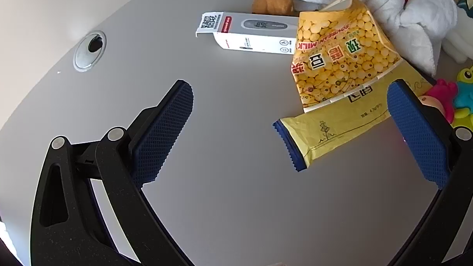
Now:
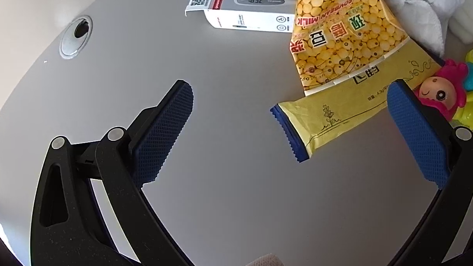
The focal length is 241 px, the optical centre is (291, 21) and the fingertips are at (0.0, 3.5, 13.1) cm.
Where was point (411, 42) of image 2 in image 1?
[404, 63]
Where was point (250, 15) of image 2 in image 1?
[256, 38]
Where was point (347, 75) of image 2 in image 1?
[342, 94]
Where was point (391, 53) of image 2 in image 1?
[385, 74]
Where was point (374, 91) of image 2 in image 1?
[367, 109]
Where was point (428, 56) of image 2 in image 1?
[421, 76]
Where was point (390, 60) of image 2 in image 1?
[383, 80]
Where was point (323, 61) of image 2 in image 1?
[321, 81]
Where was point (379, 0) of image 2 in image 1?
[375, 25]
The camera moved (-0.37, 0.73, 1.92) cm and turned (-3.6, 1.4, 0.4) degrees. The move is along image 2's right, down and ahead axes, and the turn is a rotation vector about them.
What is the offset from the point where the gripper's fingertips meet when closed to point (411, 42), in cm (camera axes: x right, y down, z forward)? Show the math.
Match in image 1: (404, 63)
Lens distortion: large, but it mostly cancels out here
With the camera's turn undone = (404, 63) rotated by (3.6, -1.4, -0.4) degrees = (396, 46)
Parallax in x = 396 - 411 = -15 px
Pixels from centre = 396 - 291 = 105 px
Depth = (focal length × move right - pixels from centre × move ahead) / parallax = (241 × (-0.37) - 105 × 1.92) / (-15) = (-89.17 - 201.6) / (-15) = -290.77 / (-15) = 19.4 cm
Right of the camera ≈ 10.7 cm
Down from the camera ≈ 1.8 cm
Offset = (right, down, depth) - fingertips = (10.7, 1.8, 19.4) - (0.0, 3.5, 13.1) = (10.7, -1.7, 6.3) cm
Between the fingers? no
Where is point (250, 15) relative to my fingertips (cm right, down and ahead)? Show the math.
Match in image 1: (256, 38)
Lens distortion: small
With the camera's turn undone = (256, 38) rotated by (3.6, -1.4, -0.4) degrees = (250, 23)
Parallax in y = 23 - 15 = 8 px, too small to triangulate
Depth ≈ 20.5 cm
Right of the camera = (x - centre x) × depth / focal length = (250 - 291) × 20.5 / 241 = -3.5 cm
Down from the camera = (y - centre y) × depth / focal length = (15 - 21) × 20.5 / 241 = -0.5 cm
Offset = (right, down, depth) - fingertips = (-3.5, -0.5, 20.5) - (0.0, 3.5, 13.1) = (-3.5, -4.0, 7.4) cm
Between the fingers? no
